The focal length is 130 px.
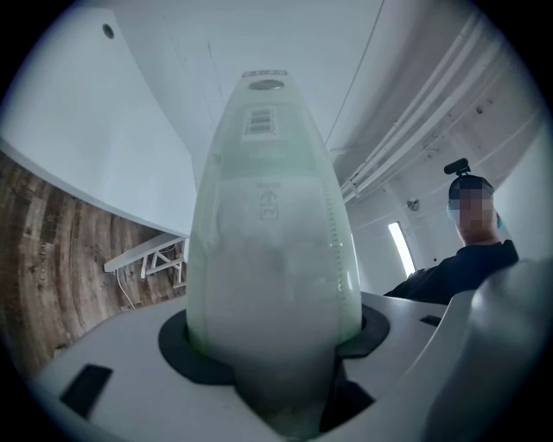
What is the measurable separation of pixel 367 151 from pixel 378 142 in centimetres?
22.9

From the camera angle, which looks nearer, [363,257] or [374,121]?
[374,121]

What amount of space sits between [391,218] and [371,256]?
0.866 metres

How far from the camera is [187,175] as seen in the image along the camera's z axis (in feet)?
2.105

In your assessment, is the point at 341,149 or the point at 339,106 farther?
the point at 341,149

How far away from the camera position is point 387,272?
207.6 cm

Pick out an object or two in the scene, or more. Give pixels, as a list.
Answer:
- board (272,225)
- table (78,129)

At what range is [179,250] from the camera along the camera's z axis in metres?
1.323

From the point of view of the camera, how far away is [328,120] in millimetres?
1048

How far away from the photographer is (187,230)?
0.468 m

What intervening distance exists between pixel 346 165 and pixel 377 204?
42.02 inches

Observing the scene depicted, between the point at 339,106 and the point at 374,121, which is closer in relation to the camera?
the point at 339,106

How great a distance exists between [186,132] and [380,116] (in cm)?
210.3

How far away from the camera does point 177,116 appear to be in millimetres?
568

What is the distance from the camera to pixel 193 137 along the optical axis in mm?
767

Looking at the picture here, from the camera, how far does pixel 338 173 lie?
229.6cm

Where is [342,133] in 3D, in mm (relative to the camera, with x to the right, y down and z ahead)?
(779, -1042, 1288)

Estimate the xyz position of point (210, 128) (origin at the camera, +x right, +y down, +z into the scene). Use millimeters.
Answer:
(-479, -666, 762)
